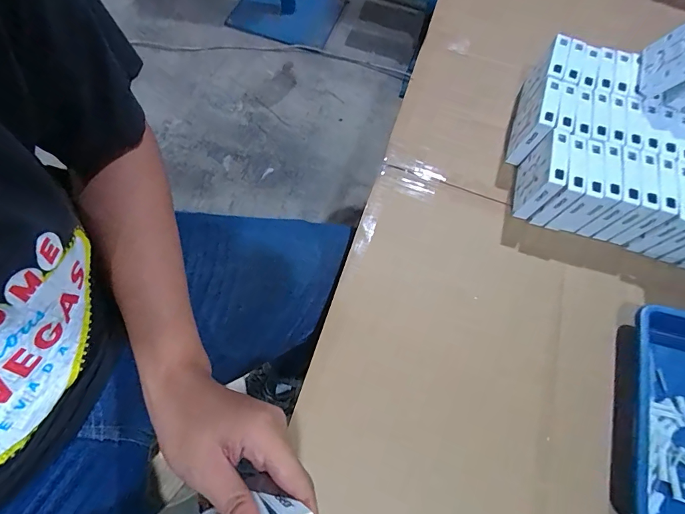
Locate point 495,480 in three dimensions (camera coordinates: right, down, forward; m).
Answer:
(0.160, 0.237, 0.442)

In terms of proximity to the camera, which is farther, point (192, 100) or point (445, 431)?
point (192, 100)

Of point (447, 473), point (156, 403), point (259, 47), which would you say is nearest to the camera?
point (156, 403)

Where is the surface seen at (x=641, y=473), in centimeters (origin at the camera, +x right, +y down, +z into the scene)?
(29.3, 21.3, 42.5)

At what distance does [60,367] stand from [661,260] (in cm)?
69.9

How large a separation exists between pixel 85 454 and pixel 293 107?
1.441 metres

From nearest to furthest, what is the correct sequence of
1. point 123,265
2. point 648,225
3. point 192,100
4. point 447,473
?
point 123,265
point 447,473
point 648,225
point 192,100

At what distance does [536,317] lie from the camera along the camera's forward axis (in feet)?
1.674

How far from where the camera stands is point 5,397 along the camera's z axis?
25.7 cm

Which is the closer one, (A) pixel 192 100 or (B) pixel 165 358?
(B) pixel 165 358

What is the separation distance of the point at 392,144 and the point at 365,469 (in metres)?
0.431

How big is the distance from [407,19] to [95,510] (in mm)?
1901

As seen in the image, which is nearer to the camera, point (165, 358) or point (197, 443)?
point (197, 443)

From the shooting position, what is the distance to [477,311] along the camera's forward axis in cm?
50.9

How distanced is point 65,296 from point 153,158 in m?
0.157

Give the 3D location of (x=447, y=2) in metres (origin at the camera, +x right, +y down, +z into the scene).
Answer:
(0.237, -0.591, 0.933)

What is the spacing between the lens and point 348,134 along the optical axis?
157.4 cm

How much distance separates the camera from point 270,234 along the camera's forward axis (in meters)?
0.510

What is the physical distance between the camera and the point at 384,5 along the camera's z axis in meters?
1.733

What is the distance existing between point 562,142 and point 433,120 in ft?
0.630

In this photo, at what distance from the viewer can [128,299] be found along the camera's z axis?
1.060 ft

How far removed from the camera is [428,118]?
0.644 meters

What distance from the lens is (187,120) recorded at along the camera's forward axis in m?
1.498
